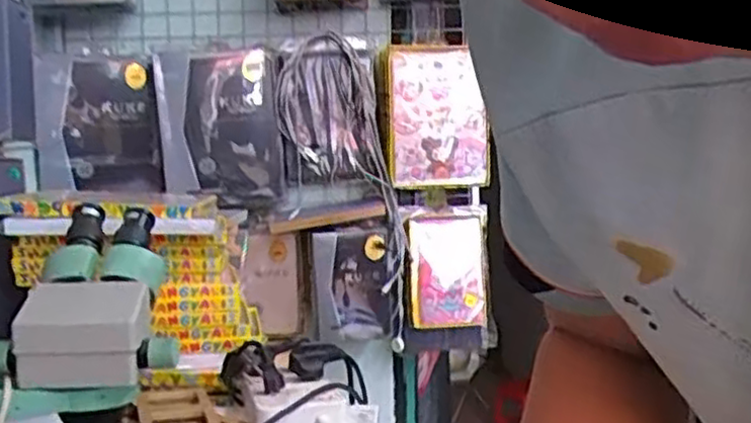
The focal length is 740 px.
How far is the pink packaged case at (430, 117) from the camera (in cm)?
143.0
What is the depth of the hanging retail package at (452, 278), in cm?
147.5
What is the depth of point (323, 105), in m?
1.425
